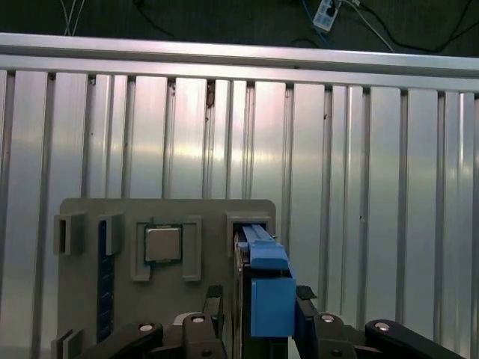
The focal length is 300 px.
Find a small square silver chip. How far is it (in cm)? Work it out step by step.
Position in the image: (162, 244)
Opposite edges: (163, 226), (163, 262)
Apparent size = 262 - 226 = 36 px
Real size ≈ 3.3 cm
Depth = focal length × real size / apparent size = 300 × 3.3 / 36 = 27.5 cm
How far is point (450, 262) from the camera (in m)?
0.302
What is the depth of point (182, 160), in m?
0.296
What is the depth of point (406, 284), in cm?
29.9
